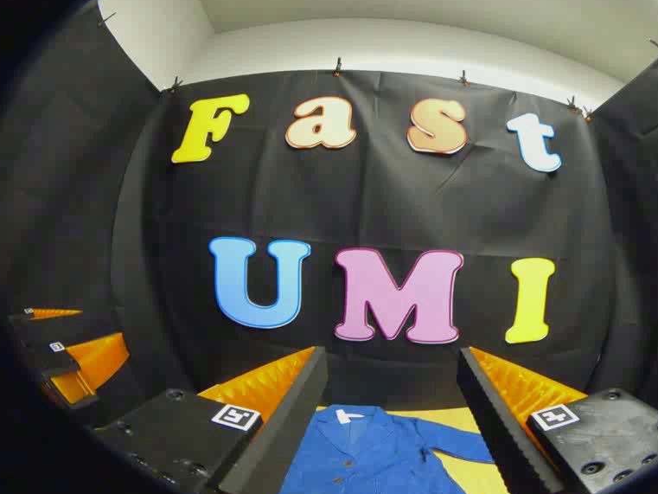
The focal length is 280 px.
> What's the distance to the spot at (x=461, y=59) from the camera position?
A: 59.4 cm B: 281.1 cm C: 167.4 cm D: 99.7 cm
C
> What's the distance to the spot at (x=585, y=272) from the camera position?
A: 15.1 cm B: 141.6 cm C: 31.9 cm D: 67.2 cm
D
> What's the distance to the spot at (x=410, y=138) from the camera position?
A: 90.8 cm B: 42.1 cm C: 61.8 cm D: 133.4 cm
A
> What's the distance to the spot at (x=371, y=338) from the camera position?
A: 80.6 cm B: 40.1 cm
A
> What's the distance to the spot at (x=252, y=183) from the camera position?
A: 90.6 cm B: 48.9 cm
A
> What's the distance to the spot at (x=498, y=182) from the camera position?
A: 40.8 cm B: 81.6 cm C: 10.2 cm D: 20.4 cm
B
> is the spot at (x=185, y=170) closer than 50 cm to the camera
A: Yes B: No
B
